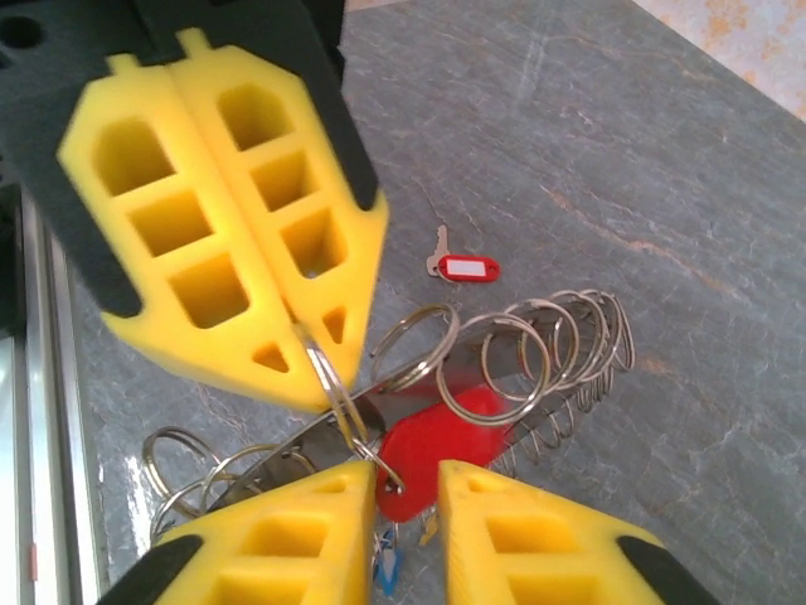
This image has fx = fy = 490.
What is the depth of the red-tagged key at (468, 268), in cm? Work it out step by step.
Physical size: about 4.9 cm
Edge pixels: (437, 268), (499, 268)
Size in the image = 499 - 437 = 62 px
Depth = focal length * physical size / size in the image = 490 * 4.9 / 62 = 38.7 cm
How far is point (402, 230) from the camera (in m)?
0.408
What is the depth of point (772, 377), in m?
0.342
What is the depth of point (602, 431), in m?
0.317
